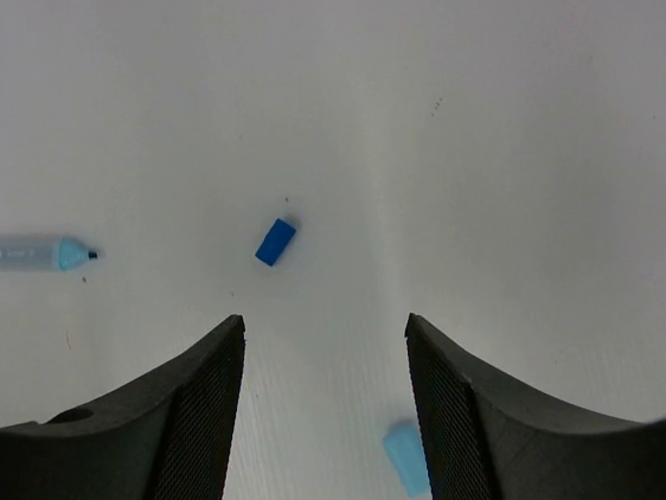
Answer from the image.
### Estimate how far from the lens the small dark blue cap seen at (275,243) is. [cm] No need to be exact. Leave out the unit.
32

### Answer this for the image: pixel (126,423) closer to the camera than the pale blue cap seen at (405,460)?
Yep.

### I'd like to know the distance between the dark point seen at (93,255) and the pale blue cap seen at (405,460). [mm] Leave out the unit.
257

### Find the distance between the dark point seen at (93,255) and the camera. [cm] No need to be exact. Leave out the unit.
33

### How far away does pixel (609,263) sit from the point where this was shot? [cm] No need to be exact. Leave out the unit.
30

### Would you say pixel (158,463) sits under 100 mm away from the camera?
Yep.

